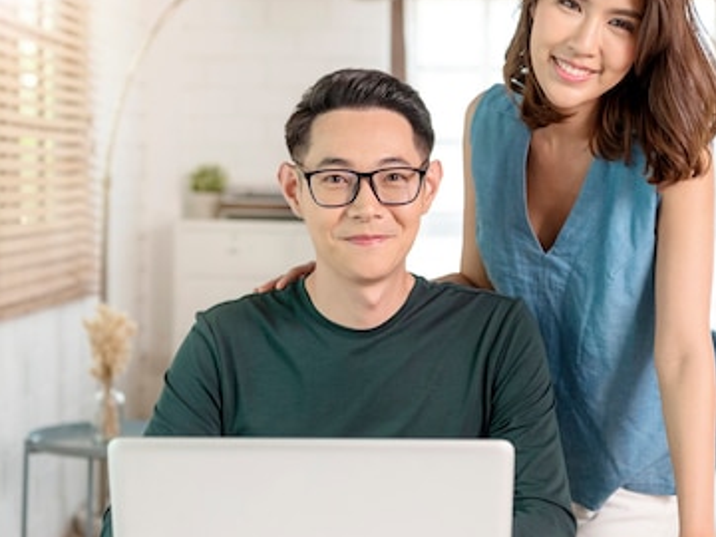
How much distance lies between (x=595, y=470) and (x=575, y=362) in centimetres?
15

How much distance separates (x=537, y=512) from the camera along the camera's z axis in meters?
1.77

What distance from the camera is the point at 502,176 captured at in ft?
7.27

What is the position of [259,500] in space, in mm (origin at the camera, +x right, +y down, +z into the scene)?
(-84, 198, 1300)

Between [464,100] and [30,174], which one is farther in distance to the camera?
[464,100]

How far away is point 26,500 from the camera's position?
407 cm

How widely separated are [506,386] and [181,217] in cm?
446

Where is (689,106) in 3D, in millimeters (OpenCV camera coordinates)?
(434, -213, 1972)

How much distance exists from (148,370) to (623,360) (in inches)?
173

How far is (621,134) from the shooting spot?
2.06 meters

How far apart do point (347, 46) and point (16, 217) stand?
2.26 metres

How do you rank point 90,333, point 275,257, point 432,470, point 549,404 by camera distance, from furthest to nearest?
point 275,257 > point 90,333 > point 549,404 > point 432,470

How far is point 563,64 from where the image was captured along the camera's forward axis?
196 centimetres

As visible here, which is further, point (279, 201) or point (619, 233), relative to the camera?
point (279, 201)

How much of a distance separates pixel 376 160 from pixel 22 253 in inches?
105

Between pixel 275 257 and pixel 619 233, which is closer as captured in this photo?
pixel 619 233

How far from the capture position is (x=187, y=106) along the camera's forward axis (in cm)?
625

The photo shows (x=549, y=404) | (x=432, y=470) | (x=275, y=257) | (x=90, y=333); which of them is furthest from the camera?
(x=275, y=257)

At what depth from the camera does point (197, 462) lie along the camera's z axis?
1.30 metres

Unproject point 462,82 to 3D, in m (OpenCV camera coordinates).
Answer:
(0.43, -0.77, 6.27)

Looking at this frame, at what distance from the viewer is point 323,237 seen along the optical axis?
1850 millimetres

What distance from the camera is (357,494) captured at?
1292 mm

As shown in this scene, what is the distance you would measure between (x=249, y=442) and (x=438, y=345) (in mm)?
659
